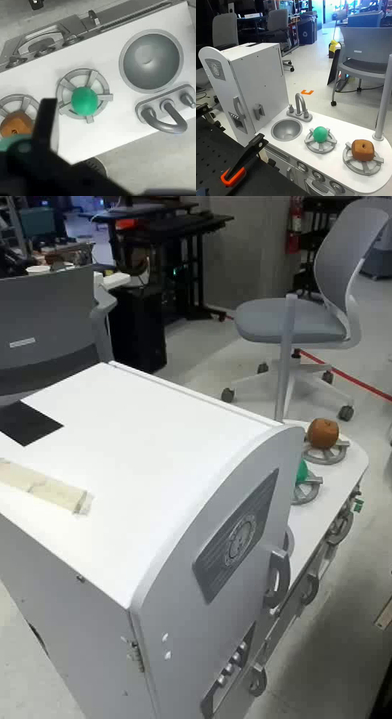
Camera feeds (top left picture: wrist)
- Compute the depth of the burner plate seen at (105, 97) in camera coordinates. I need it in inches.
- approx. 35 in
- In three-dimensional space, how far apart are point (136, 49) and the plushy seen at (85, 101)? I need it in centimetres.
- approx. 18 cm
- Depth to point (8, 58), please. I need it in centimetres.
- approx. 95 cm
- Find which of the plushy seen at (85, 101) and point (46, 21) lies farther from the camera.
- point (46, 21)
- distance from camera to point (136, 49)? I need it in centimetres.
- approx. 88 cm
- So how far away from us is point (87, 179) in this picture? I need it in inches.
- approx. 4 in
